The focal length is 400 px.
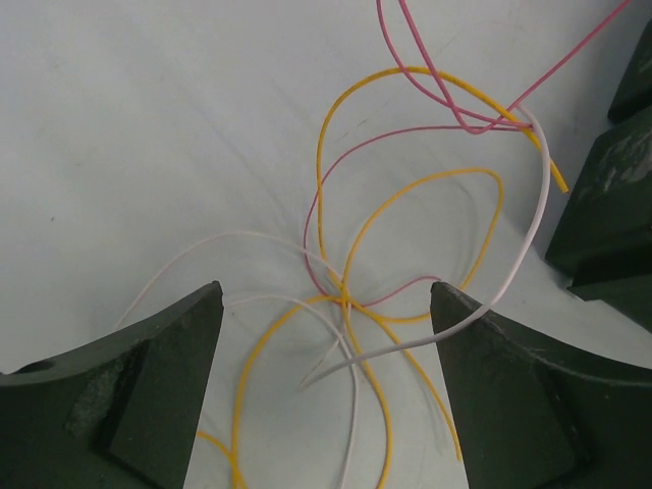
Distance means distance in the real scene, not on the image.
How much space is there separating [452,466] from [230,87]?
23.8cm

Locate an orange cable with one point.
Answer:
(396,71)

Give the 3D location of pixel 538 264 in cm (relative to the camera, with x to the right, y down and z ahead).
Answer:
(12.5, 1.0, 23.7)

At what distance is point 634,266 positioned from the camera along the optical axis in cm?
18.8

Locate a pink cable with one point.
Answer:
[405,130]

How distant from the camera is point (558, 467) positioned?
0.072 m

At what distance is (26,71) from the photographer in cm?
21.0

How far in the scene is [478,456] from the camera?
106 mm

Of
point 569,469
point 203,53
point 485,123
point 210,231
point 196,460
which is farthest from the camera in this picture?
point 485,123

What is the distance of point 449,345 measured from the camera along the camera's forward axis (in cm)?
13.0

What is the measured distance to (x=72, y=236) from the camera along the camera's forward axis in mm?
194

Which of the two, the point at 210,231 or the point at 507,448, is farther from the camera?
the point at 210,231

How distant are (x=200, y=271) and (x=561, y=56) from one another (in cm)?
28.4

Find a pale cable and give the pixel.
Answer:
[537,214]

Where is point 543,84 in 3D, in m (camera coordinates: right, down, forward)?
(0.147, -0.112, 0.270)

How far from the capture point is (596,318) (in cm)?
23.6

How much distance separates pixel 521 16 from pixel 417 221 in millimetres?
180

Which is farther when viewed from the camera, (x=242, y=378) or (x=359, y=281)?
(x=359, y=281)

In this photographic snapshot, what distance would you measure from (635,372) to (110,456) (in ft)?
0.324

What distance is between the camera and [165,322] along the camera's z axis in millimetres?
106
